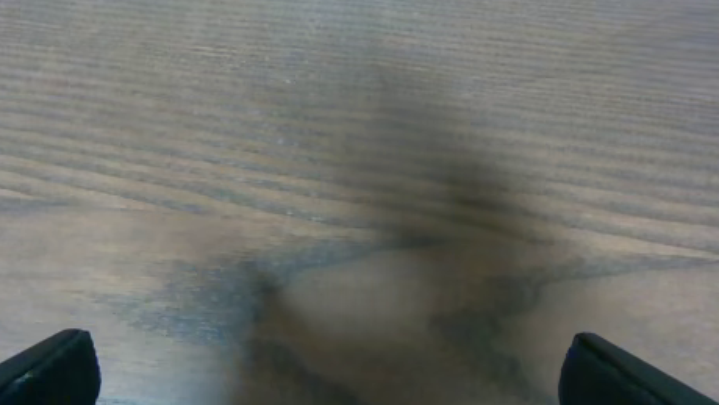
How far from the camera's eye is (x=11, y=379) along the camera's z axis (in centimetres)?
7.0

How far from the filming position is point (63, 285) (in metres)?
0.181

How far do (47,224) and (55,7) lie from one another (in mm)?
115

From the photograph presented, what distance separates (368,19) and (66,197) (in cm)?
15.4

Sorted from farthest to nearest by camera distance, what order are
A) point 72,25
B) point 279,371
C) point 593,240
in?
point 72,25, point 593,240, point 279,371

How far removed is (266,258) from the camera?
18.9 centimetres

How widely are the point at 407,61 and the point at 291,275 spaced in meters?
0.110

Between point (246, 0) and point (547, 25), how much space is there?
0.144m

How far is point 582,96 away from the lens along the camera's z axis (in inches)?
8.87

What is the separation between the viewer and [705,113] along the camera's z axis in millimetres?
225

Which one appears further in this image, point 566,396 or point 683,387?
point 566,396

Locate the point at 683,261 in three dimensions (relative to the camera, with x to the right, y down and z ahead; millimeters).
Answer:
(120, 22, 198)

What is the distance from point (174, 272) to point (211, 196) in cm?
3.3

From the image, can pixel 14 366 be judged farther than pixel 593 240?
No

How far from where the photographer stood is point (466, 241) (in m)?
0.196

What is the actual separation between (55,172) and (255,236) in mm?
88

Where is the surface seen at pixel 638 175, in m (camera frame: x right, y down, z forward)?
(0.112, -0.011, 0.211)

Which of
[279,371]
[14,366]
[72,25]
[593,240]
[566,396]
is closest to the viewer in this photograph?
[14,366]

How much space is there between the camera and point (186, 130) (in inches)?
8.22

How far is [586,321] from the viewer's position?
0.187 m

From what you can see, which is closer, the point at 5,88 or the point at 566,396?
the point at 566,396

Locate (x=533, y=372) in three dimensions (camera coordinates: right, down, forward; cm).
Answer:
(5.9, 5.8, 17.9)

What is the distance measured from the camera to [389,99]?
0.721 ft
